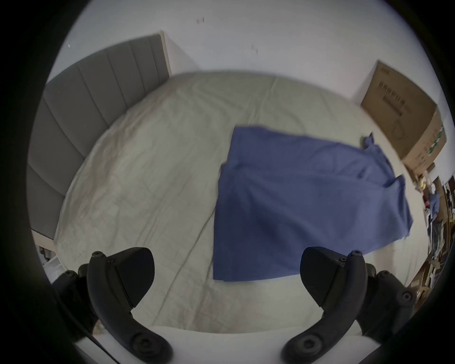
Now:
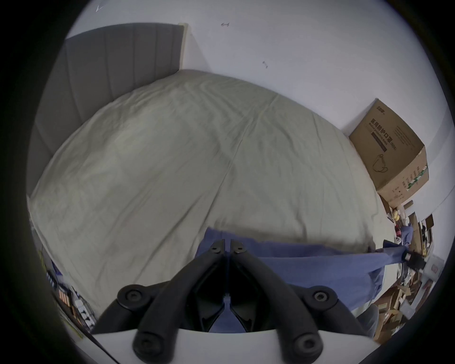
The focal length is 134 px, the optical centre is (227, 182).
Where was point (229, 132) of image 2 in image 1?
[232, 132]
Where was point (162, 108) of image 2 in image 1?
[156, 123]
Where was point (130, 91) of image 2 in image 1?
[123, 113]
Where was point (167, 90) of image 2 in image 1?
[160, 102]
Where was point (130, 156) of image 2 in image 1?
[132, 184]
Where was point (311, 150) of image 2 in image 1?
[327, 131]
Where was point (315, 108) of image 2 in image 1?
[318, 82]
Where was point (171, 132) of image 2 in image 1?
[169, 148]
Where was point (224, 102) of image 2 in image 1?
[221, 99]
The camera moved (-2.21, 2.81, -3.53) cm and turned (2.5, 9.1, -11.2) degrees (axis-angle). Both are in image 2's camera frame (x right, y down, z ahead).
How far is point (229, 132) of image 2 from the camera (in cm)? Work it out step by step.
Same point in image 1: (232, 132)
Lens distortion: small
Without the rotation = (232, 132) rotated by (-2.5, -9.1, 11.2) degrees = (220, 138)
Parallax in x = 220 - 229 = -9 px, too small to triangulate
Estimated depth ≈ 34.6 cm
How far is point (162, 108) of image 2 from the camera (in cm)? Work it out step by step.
Same point in image 1: (156, 123)
Lens distortion: too large to triangulate
Estimated depth ≈ 35.6 cm
